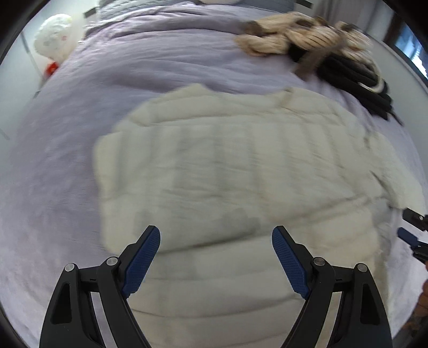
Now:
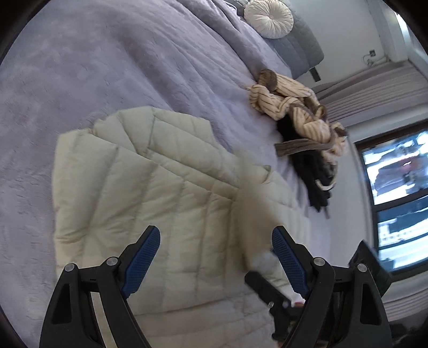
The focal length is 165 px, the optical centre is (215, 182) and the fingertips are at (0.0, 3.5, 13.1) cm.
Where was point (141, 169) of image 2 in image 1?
[150, 134]
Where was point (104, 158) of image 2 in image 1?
[121, 139]
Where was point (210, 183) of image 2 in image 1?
[221, 120]
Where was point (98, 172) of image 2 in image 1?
[119, 148]
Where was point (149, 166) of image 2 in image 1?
[156, 129]
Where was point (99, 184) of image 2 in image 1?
[123, 155]
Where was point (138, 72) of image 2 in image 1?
[138, 90]
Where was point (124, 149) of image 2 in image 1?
[134, 129]
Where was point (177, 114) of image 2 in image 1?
[170, 93]
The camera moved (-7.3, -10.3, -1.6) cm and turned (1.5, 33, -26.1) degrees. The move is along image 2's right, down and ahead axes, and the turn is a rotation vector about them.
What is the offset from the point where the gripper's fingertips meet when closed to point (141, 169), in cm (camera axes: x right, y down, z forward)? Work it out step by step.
Same point in image 1: (150, 134)
Lens distortion: too large to triangulate
Depth by eye ~ 15.1 cm
Right of the camera ~ -7.3 cm
Down from the camera ~ -1.2 cm
From the fingertips = (right, down, depth) - fingertips = (-7.3, -1.2, 15.1) - (0.0, 3.5, 13.1) = (-7.3, -4.7, 2.0) cm
Between the fingers? no
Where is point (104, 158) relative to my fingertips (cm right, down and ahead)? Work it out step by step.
Same point in image 1: (121, 139)
Lens distortion: too large to triangulate
Depth by eye ~ 12.5 cm
Right of the camera ~ -10.1 cm
Down from the camera ~ -2.2 cm
From the fingertips = (right, down, depth) - fingertips = (-10.1, -2.2, 12.5) - (0.0, 3.5, 13.1) = (-10.1, -5.7, -0.6) cm
Between the fingers? no
